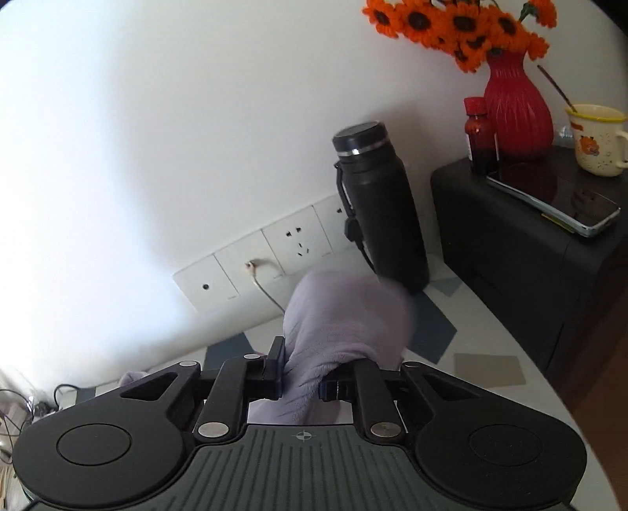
Input: Could you work out the distance between the patterned table at 487,370 and the black flask at 379,204 (inches)?
Output: Best guess: 9.4 inches.
Input: Depth estimate for the spot at pixel 168,171, please. (in inches)
Output: About 15.7 inches.
Input: Which is nearest the camera out of the patterned table at 487,370 and the black flask at 379,204?
Output: The patterned table is closer to the camera.
Input: Tell me which of the spot at pixel 505,312 and the spot at pixel 262,177 sits nearer to the lens.
Output: The closer one is the spot at pixel 505,312.
Input: The spot at pixel 467,116 — depth (inches)?
Output: It's about 15.1 inches away.
